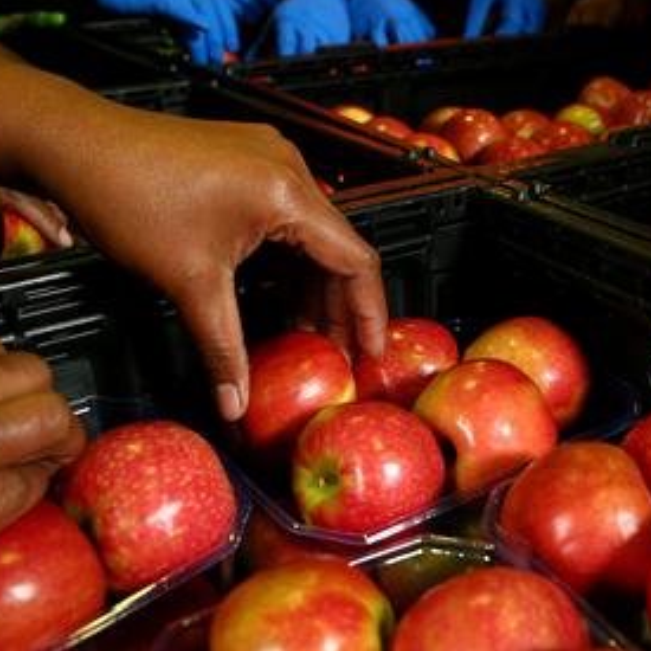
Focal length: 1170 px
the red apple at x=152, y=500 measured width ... 68 mm
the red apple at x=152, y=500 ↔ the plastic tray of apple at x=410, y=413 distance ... 123 mm
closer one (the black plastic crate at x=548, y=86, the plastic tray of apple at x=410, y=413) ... the plastic tray of apple
